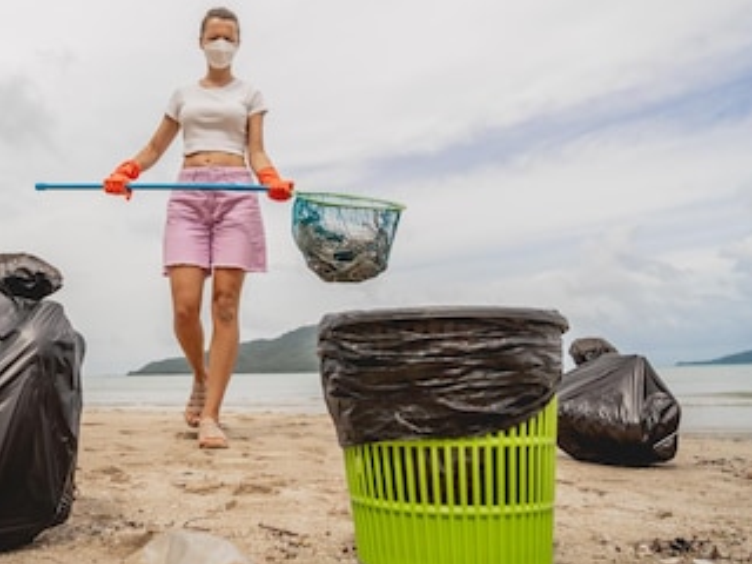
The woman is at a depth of 9 ft.
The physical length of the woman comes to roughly 5 ft.
